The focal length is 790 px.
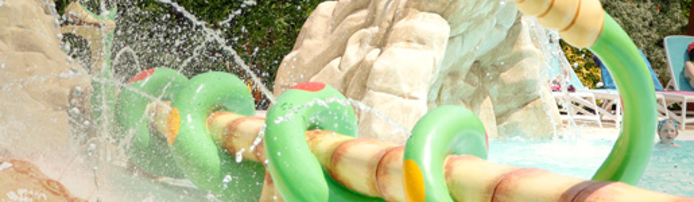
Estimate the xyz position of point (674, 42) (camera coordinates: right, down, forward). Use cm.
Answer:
(431, -78, 1074)

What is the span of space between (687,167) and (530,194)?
4.89 m

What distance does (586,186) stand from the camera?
177 cm

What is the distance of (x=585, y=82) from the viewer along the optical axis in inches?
483

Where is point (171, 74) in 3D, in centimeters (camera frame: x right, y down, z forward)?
(-103, -15, 456)

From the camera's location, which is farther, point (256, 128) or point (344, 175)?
point (256, 128)

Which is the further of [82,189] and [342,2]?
[342,2]

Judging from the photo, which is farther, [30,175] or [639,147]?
[30,175]

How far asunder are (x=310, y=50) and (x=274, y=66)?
3248 millimetres

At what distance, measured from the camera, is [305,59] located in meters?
6.41

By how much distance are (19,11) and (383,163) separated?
3882 millimetres

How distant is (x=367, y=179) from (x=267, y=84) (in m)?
7.22

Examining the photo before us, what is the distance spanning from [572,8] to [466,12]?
14.7 feet

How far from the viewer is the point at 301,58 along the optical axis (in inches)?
254

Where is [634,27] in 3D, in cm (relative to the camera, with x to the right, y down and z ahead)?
(449, -115, 1270)

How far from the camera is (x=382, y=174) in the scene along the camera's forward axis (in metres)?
2.47

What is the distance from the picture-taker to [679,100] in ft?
30.9

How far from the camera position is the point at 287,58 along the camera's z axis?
21.5 feet

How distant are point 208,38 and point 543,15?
26.7ft

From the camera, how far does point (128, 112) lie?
4.54 m

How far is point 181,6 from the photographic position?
8965 millimetres

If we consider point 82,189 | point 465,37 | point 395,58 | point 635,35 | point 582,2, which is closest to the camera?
point 582,2

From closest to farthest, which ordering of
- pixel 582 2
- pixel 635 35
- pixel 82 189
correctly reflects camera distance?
pixel 582 2
pixel 82 189
pixel 635 35
